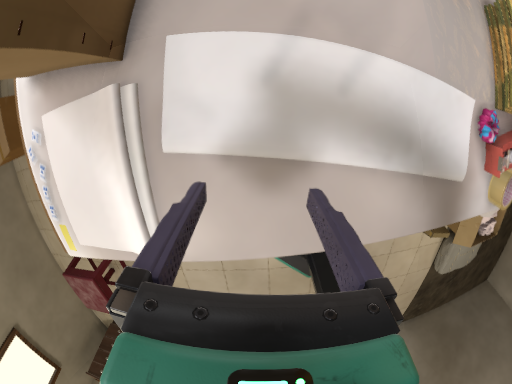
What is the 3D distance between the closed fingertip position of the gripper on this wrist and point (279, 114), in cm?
12.8

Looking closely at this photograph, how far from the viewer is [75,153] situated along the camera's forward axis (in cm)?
26.5

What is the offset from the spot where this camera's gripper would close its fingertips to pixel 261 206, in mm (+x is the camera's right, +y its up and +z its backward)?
(7, -18, -133)

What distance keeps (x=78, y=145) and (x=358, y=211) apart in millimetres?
465

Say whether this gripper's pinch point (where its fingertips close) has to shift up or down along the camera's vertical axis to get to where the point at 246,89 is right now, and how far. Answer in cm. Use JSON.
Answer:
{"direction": "up", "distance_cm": 12.5}

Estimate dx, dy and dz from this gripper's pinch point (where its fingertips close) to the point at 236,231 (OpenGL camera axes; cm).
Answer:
(-3.1, -5.8, -15.1)

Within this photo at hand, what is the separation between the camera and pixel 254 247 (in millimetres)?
332

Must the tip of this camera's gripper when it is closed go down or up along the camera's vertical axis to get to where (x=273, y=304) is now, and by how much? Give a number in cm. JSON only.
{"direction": "down", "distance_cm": 3.1}

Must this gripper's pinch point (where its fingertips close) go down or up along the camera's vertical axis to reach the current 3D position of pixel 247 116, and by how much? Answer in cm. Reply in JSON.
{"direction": "up", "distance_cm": 9.4}

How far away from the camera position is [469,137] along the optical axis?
24.0 cm

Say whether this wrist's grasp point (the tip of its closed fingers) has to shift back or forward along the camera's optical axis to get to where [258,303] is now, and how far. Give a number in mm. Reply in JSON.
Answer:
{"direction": "back", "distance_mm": 112}

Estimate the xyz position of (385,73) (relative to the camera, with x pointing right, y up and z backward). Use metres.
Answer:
(0.174, 0.159, -0.219)

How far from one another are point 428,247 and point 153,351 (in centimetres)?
195.7

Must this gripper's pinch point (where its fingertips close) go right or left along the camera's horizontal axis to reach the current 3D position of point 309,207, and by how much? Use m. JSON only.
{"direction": "right", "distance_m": 0.040}

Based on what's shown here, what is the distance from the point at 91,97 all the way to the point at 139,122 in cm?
10.3

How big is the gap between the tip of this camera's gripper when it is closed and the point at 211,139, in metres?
0.12

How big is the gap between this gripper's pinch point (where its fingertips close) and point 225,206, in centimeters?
14.2

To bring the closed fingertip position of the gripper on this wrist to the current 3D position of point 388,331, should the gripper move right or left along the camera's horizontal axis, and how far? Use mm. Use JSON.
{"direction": "right", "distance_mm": 37}

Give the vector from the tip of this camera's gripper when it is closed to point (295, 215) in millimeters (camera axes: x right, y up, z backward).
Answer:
(57, -32, -139)

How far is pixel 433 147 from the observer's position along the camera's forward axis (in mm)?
252
